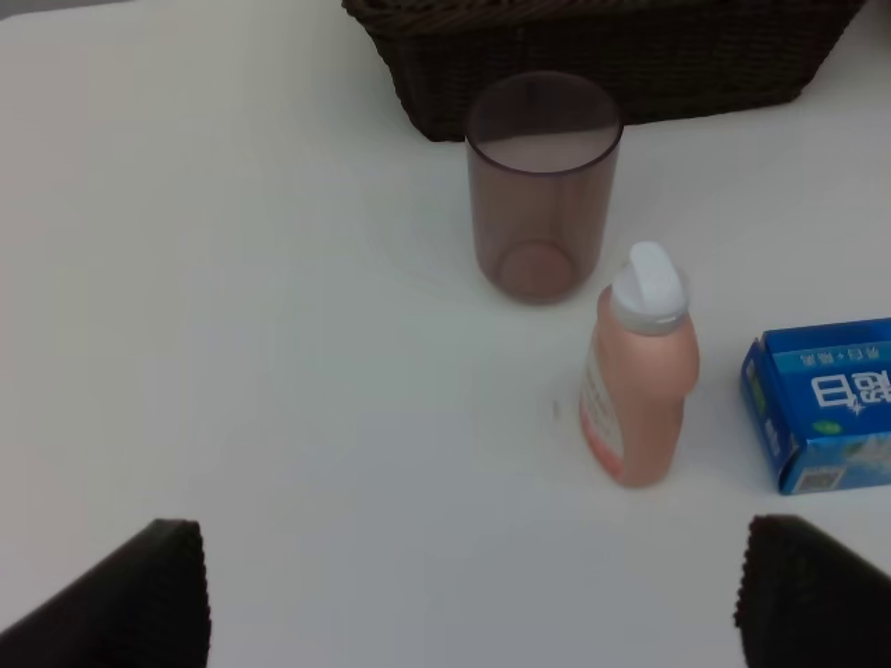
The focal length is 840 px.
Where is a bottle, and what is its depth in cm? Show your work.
Location: (639, 377)
Endpoints: (587, 354), (698, 376)
Apparent span = √((698 - 587)² + (376 - 354)²) = 113 px
True span ≈ 4.6 cm
Depth = focal length × true span / apparent span = 840 × 4.6 / 113 = 34.2 cm
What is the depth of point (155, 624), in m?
0.095
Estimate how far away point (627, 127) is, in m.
0.529
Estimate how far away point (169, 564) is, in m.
0.098
